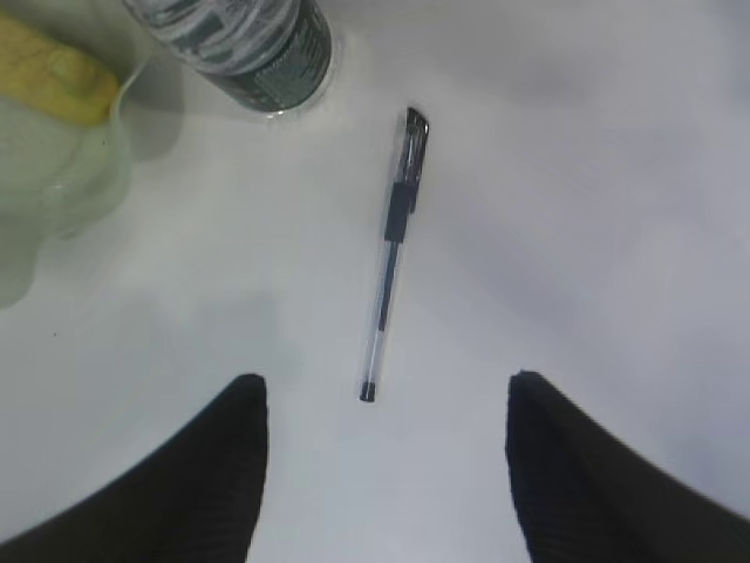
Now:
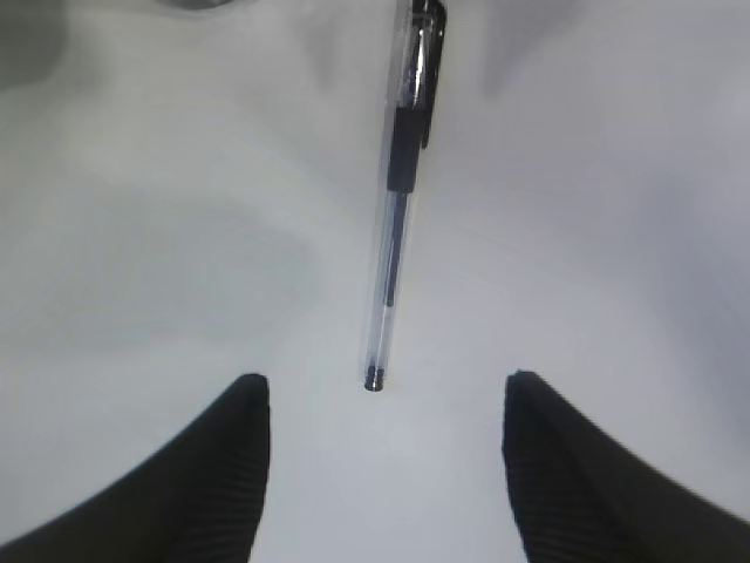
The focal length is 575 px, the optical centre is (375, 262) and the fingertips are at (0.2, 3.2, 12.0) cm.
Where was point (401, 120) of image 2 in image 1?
[396, 191]
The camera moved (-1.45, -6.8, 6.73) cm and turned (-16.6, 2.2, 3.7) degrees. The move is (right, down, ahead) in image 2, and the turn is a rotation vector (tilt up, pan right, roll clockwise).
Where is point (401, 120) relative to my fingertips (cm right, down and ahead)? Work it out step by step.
Same point in image 1: (396, 191)
Lens distortion: small
With the camera's turn undone = (396, 191) rotated by (16.6, -2.2, -3.7) degrees = (364, 10)
Parallax in y = 10 - 120 = -110 px
Pixels from centre = 10 - 262 = -252 px
Depth = (focal length * move down - pixels from centre * move ahead) / parallax = (575 * (-6.8) - (-252) * 6.73) / (-110) = (-3910 - (-1695.96)) / (-110) = -2214.04 / (-110) = 20.1 cm
Right of the camera = (x - centre x) * depth / focal length = (401 - 375) * 20.1 / 575 = 0.9 cm
Down from the camera = (y - centre y) * depth / focal length = (120 - 262) * 20.1 / 575 = -5.0 cm
Offset = (right, down, depth) - fingertips = (0.9, -5.0, 20.1) - (0.2, 3.2, 12.0) = (0.7, -8.2, 8.1) cm
Between the fingers? no
